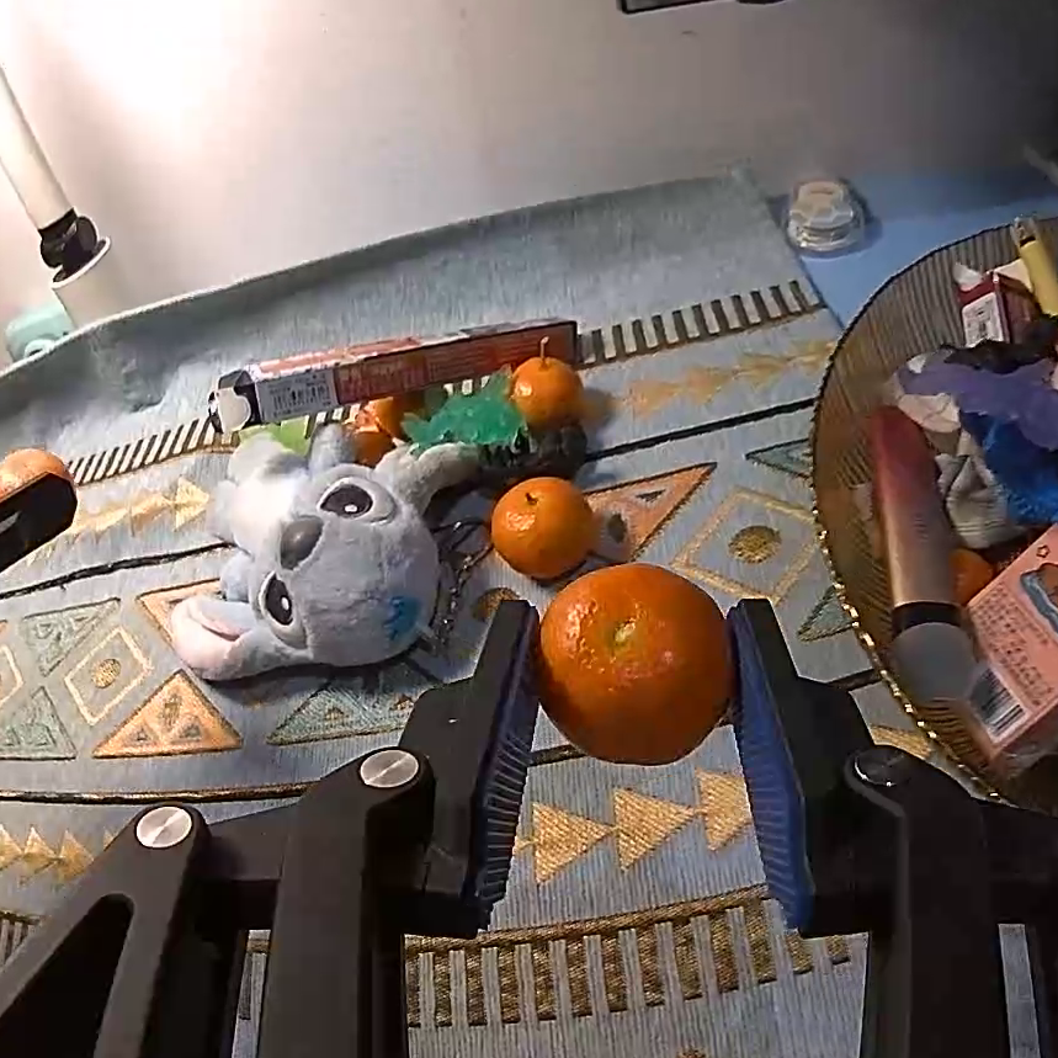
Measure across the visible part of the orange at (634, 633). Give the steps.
Physical size ≈ 3.0 cm
Edges: (634, 563), (634, 763)
Size in pixels = 763 - 563 = 200 px
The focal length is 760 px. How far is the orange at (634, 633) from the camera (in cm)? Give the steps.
Depth = focal length · physical size / size in pixels = 760 · 3.0 / 200 = 11.4 cm
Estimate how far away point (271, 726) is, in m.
0.26
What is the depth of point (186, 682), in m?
0.28
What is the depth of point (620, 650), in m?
0.10
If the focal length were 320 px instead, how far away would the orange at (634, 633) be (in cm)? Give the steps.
Depth = focal length · physical size / size in pixels = 320 · 3.0 / 200 = 4.8 cm
